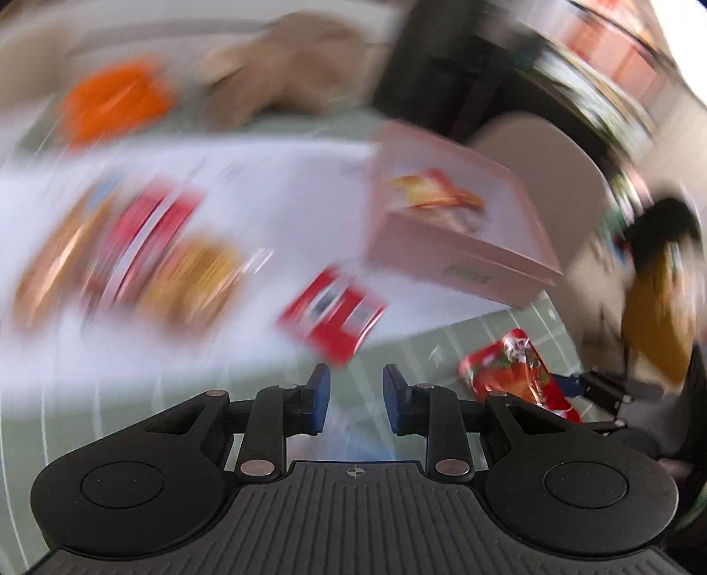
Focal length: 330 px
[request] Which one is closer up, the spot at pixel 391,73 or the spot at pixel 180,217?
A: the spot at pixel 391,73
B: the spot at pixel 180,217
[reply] B: the spot at pixel 180,217
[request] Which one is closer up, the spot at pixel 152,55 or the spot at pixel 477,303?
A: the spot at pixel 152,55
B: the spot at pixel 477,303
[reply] B: the spot at pixel 477,303
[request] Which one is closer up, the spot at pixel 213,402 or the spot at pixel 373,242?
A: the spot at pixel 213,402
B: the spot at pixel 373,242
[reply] A: the spot at pixel 213,402
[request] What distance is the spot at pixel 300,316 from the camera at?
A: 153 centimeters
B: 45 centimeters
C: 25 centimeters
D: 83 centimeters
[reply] C: 25 centimeters
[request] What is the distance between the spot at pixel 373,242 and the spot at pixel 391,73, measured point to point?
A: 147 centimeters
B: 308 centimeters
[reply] B: 308 centimeters
